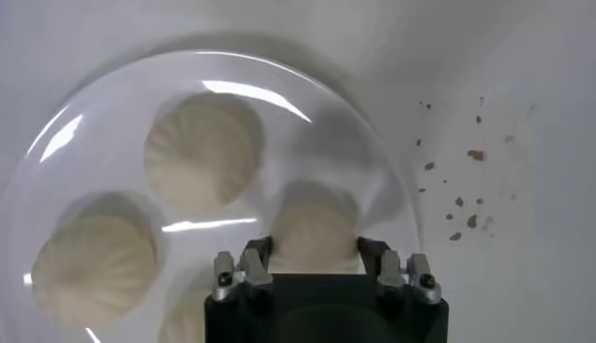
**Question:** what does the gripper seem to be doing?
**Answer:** picking up or placing a bun

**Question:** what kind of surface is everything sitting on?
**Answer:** A plain, smooth white surface with some brown crumbs on it.

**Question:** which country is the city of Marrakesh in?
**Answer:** Morocco

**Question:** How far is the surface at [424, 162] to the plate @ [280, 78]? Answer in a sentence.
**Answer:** A straight line from the surface at [424, 162] to the plate @ [280, 78] would be 0.137 m long.

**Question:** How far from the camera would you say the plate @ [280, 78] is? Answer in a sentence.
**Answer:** Looking through the camera, the plate @ [280, 78] is about 0.229 m away.

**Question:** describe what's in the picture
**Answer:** A black gripper is around one of several pale, pleated bun-like items on a shiny white plate, with brown crumbs scattered to the right.

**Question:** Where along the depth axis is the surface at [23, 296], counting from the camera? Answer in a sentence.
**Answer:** The distance from the camera to the surface at [23, 296] is 0.233 m.

